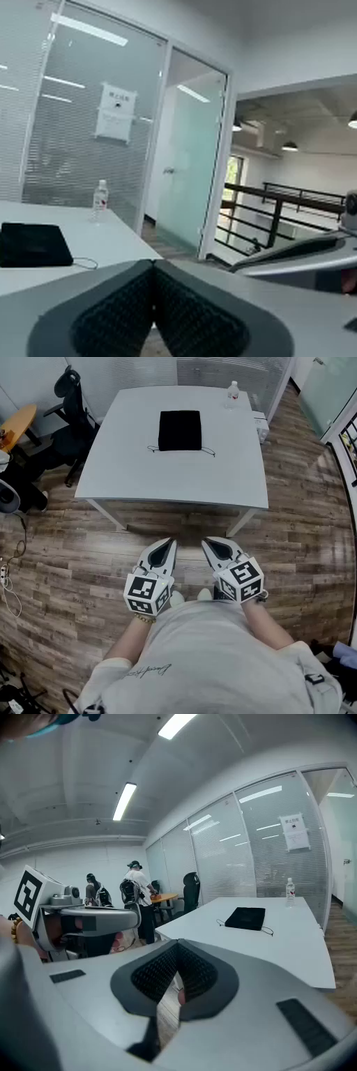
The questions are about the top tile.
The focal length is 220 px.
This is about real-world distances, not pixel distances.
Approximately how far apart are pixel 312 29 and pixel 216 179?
6.541 ft

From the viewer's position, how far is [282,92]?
7.517 feet

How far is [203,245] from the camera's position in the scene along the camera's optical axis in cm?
263.6

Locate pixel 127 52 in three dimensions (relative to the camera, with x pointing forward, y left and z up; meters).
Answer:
(1.749, 0.453, 1.155)

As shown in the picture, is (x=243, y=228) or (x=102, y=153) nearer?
(x=102, y=153)

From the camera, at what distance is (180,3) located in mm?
1980

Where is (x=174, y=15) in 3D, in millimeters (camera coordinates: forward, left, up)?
(1966, 1, 1757)

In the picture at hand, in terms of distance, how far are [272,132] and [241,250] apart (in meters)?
2.76

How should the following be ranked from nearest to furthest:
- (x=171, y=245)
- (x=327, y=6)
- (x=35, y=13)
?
(x=35, y=13)
(x=327, y=6)
(x=171, y=245)

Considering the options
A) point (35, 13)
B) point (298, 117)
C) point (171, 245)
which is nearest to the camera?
point (35, 13)

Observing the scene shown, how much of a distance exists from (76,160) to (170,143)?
1.11 meters

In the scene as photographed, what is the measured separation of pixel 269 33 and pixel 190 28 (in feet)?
3.32

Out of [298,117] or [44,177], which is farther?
[298,117]

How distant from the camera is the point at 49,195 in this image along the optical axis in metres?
1.56

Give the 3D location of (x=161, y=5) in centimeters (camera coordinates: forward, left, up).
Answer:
(186.0, 13.4, 181.6)

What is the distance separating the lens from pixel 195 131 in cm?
245.8

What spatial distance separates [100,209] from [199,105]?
185.0cm

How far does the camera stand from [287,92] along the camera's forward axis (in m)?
2.26

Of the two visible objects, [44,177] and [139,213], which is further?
[139,213]

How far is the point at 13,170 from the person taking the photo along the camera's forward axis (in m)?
1.37

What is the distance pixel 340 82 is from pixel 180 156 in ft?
6.03

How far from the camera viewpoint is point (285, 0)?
2.04 meters

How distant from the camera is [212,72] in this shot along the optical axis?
2.48 m
